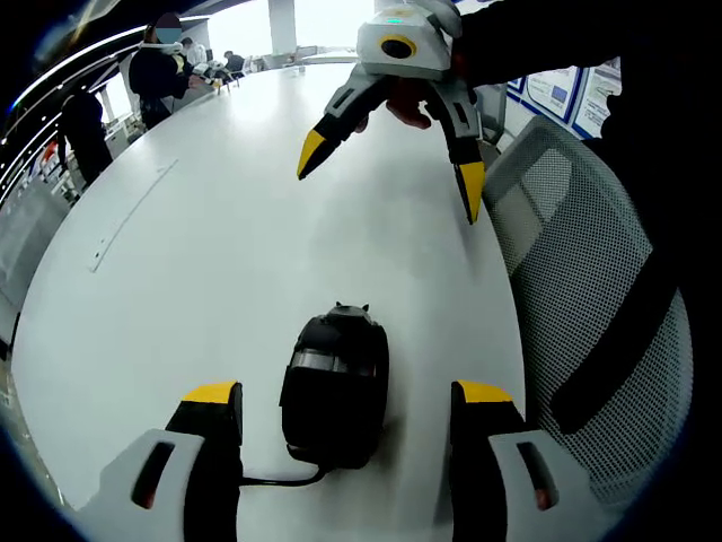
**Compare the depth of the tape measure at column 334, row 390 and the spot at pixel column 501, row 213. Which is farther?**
spot at pixel column 501, row 213

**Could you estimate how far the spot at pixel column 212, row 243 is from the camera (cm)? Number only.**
24.0

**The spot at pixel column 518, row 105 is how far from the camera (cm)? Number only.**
134.8

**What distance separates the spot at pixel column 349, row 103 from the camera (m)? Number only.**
0.178

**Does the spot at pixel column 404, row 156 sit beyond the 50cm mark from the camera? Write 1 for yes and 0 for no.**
0

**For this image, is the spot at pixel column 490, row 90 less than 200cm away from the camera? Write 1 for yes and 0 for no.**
1

